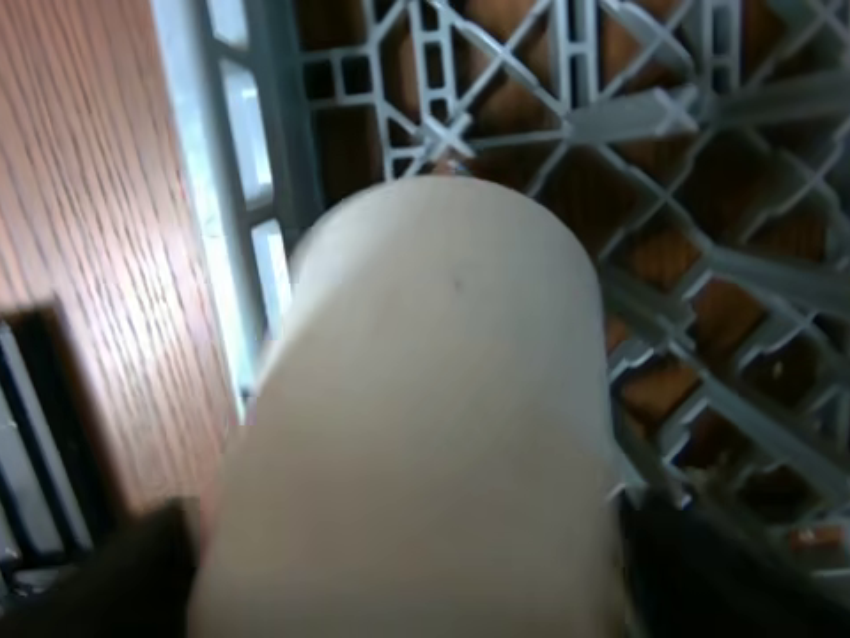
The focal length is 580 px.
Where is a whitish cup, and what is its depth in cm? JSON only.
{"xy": [434, 408], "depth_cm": 7.3}
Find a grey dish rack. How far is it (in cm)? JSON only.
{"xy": [753, 266], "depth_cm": 21.2}
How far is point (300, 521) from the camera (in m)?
0.07
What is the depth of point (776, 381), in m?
0.24
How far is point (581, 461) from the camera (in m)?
0.08
